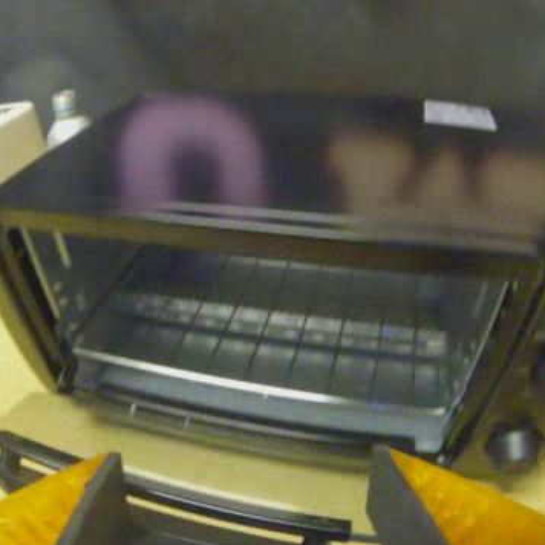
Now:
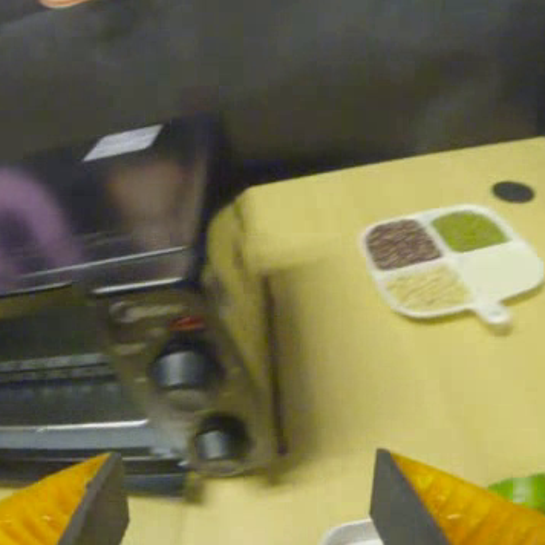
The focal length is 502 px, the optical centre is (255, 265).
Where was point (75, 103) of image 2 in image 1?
[314, 56]
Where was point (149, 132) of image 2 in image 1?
[480, 112]
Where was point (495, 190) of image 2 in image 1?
out of view
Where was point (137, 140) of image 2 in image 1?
[474, 117]
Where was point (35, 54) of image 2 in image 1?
out of view
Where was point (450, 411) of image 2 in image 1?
out of view
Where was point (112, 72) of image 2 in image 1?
[368, 38]
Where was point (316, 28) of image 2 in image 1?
out of view
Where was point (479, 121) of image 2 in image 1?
out of view
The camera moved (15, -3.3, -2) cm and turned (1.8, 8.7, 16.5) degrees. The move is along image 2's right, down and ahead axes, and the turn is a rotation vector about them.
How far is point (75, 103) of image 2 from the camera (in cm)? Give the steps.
In image 1: (314, 56)
Lens distortion: too large to triangulate
Depth ≈ 63.2 cm
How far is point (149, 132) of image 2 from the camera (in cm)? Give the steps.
In image 1: (480, 112)
Lens distortion: too large to triangulate
Depth ≈ 36.1 cm
